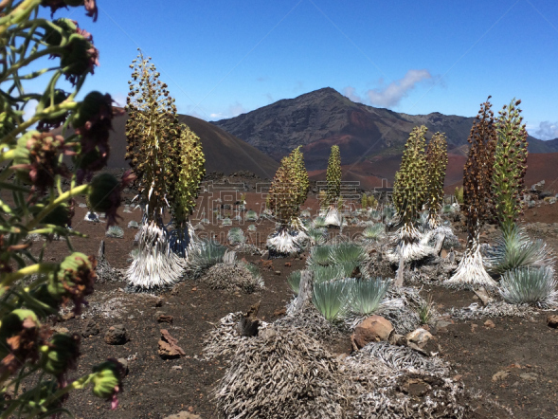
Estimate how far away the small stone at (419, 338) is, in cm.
440.2
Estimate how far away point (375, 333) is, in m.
4.039
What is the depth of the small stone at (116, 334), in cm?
428.1
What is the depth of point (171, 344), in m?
4.098
